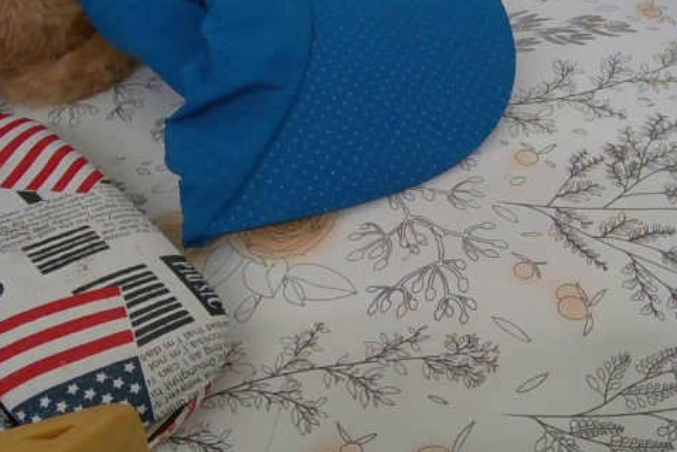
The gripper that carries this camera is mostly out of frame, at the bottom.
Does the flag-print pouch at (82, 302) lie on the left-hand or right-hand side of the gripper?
left
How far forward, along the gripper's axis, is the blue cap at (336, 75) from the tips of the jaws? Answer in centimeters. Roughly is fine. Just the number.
14
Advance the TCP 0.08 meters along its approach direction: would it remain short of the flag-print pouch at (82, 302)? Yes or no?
No
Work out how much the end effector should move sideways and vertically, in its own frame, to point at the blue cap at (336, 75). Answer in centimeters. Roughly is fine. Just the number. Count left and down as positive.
(3, -3)
